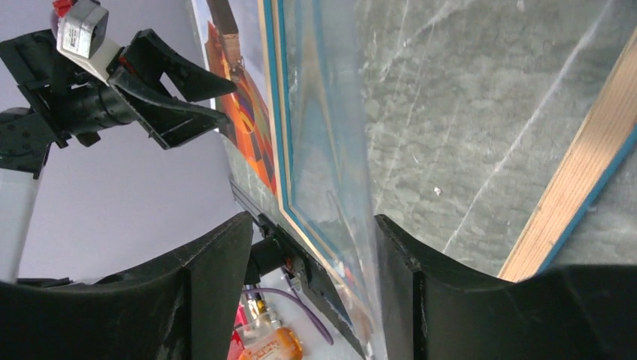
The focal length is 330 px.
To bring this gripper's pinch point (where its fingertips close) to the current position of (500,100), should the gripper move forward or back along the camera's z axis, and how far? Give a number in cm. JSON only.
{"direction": "forward", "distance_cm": 3.5}

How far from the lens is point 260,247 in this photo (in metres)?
0.61

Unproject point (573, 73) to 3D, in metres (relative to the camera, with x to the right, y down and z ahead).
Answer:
(0.116, -0.049, 0.151)

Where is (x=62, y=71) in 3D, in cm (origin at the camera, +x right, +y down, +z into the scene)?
(-29.1, -11.9, 35.9)

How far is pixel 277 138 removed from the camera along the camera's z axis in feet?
1.46

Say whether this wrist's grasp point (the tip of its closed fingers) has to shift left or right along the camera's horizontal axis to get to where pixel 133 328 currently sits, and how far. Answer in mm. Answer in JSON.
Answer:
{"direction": "left", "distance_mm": 29}

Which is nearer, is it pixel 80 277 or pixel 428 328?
pixel 428 328

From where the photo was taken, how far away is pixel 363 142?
1.011 ft

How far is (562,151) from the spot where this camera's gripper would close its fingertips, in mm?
133

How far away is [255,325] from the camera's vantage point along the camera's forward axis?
93.4 centimetres

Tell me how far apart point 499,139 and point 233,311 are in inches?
6.77

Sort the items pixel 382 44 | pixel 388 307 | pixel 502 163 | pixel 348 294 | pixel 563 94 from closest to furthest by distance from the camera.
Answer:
pixel 388 307
pixel 563 94
pixel 502 163
pixel 382 44
pixel 348 294

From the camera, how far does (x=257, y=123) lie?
1.713 ft

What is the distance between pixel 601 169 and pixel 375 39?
0.17m

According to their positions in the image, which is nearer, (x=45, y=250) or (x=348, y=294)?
(x=348, y=294)

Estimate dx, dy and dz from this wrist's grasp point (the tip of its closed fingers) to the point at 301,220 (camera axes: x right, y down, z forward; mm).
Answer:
(-30, 47, 363)

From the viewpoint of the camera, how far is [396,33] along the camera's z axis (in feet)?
0.76

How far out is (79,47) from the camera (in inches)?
12.17

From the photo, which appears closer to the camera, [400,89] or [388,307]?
[388,307]

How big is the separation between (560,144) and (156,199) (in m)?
0.79

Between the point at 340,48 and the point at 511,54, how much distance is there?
15.3 centimetres

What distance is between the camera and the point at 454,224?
24.7cm

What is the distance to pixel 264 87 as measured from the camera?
449 millimetres

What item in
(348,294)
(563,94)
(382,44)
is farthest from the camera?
(348,294)

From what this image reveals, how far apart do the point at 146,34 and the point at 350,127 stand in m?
0.27

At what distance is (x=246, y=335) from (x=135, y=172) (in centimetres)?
51.9

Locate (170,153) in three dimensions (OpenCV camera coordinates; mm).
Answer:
(-350, -57, 739)
